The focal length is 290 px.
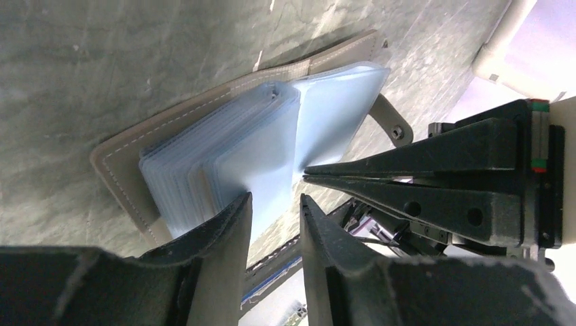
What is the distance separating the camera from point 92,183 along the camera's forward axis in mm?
107

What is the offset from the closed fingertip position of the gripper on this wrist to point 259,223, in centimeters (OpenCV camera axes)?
(-1.1, 1.7, 2.6)

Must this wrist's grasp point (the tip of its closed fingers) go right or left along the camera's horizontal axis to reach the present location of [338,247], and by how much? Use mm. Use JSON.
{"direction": "right", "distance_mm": 20}

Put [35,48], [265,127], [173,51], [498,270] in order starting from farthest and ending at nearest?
[265,127] → [173,51] → [35,48] → [498,270]

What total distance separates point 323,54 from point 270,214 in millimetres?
98

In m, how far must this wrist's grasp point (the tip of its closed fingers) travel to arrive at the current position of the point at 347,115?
0.078

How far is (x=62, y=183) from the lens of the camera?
9.9 cm

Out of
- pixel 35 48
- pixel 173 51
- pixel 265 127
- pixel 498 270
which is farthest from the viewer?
pixel 265 127

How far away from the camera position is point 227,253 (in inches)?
3.51

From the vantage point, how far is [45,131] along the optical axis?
8.6cm

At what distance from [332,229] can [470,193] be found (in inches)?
2.75

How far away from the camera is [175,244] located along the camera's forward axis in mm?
82

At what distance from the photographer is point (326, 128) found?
0.612 feet

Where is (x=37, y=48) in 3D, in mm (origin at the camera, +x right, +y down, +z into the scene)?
(-63, -29, 73)

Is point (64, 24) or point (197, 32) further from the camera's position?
point (197, 32)

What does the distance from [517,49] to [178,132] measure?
69.8 centimetres

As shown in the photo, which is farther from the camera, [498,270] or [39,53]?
[39,53]

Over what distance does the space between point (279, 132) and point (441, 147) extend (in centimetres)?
7.9

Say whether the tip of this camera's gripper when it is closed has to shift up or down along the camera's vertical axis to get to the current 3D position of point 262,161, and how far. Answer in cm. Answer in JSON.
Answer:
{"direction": "up", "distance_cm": 1.9}

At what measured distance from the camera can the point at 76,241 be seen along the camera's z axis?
118mm

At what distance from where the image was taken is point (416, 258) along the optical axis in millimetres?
34

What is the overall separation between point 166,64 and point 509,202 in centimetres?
13.8

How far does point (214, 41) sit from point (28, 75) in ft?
0.186

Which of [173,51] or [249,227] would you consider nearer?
[173,51]

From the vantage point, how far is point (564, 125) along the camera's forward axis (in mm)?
115

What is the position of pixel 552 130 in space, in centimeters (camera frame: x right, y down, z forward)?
(10.6, -1.4, 11.6)

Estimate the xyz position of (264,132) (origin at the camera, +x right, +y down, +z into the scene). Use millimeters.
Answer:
(-10, -14, 127)
